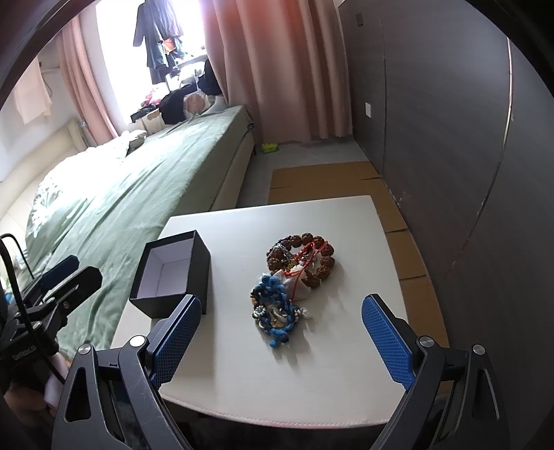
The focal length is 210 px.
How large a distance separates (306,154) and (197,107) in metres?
0.971

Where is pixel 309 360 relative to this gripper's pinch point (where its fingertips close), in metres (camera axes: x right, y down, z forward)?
(0.030, 0.095, 0.072)

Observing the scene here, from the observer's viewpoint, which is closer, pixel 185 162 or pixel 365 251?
pixel 365 251

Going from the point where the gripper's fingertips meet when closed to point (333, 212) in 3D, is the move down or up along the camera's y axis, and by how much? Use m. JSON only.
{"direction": "up", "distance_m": 0.079}

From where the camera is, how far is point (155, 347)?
6.4 cm

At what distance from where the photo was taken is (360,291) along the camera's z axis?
0.244 meters

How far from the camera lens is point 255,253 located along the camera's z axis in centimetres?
32.5

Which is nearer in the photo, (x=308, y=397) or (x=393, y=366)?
(x=393, y=366)

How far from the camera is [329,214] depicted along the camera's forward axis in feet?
1.155

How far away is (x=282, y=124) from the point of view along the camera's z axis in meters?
1.449

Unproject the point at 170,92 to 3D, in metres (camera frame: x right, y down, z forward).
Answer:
(-0.962, -1.278, 1.368)

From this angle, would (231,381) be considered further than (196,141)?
No

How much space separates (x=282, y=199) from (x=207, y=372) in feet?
3.268

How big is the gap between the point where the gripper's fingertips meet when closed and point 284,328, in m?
0.111

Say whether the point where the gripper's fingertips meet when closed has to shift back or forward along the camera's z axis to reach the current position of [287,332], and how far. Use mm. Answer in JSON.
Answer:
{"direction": "forward", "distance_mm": 98}

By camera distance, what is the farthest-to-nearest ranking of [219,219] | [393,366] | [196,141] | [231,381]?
[196,141], [219,219], [231,381], [393,366]

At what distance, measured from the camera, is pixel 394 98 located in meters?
0.675

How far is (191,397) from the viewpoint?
0.593 feet

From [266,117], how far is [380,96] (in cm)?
88.1

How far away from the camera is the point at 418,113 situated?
0.546 meters

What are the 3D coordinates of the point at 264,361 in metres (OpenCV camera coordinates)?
(-0.017, 0.137, 0.209)

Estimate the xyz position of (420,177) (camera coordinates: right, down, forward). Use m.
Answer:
(0.529, -0.230, 0.658)

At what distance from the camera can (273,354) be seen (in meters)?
0.213

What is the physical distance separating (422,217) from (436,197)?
13.5 cm

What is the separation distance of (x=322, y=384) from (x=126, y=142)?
1823mm

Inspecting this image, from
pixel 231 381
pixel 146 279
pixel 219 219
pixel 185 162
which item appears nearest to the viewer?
pixel 231 381

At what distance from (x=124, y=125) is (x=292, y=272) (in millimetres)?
2191
